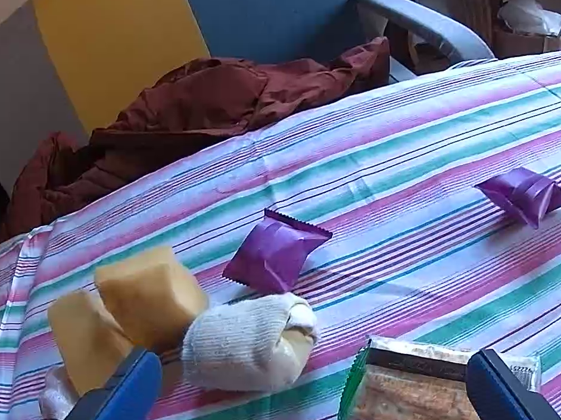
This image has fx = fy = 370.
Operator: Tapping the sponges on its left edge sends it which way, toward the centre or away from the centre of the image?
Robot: toward the centre
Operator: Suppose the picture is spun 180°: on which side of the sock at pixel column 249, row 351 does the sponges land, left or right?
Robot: right
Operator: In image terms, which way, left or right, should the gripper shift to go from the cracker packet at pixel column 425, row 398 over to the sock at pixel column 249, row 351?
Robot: left
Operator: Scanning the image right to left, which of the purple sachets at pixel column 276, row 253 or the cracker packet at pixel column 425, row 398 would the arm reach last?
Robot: the purple sachets
